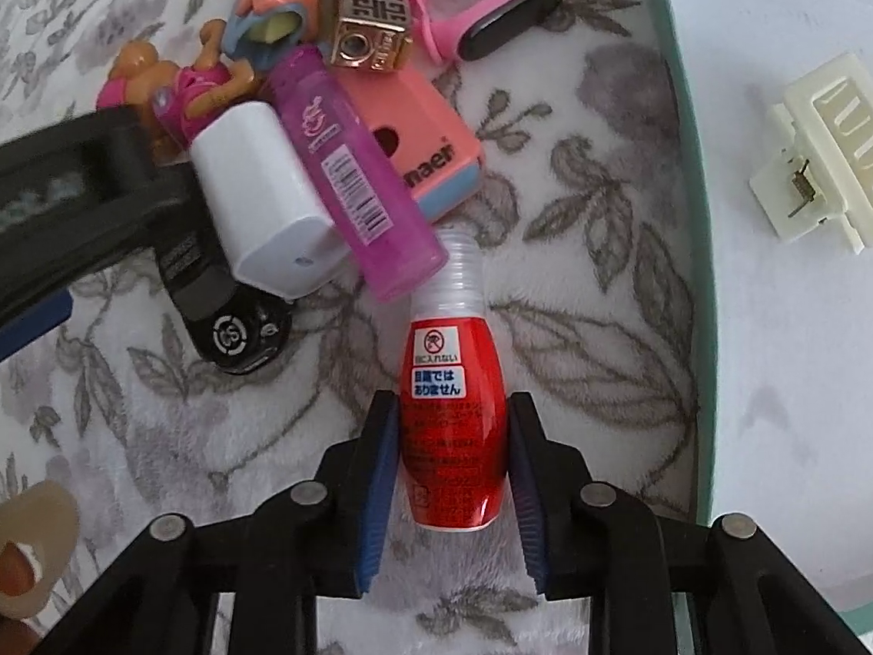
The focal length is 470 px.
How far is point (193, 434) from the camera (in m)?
0.143
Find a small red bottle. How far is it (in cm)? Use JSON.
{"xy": [453, 396], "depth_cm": 10.7}
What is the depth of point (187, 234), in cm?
12.3
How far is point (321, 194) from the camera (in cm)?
11.2
